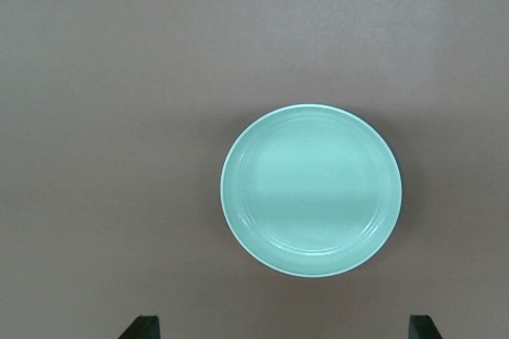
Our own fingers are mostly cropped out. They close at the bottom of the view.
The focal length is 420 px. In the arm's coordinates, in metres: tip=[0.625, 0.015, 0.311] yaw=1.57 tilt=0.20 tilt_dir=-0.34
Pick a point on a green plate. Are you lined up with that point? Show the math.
Green plate: pixel (310, 190)
Going straight down, the gripper lands at: (321, 145)
Gap right in the image ≈ -0.013 m
Gap up in the image ≈ -0.053 m
Image right, in the arm's axes = (cos(yaw), sin(yaw)) = (cos(1.57), sin(1.57)) = (0.001, 1.000)
Image up, in the arm's axes = (-sin(yaw), cos(yaw)) = (-1.000, 0.001)
Move = gap right × image right + gap up × image up = -0.013 × (0.001, 1.000) + (-0.053) × (-1.000, 0.001) = (0.053, -0.013) m
New position = tip + move = (0.625, 0.015) + (0.053, -0.013) = (0.678, 0.002) m
Distance to move = √(0.053² + (-0.013)²) = 0.055 m
Lined up (within 0.02 m)? 0.055 ≥ 0.02, so no
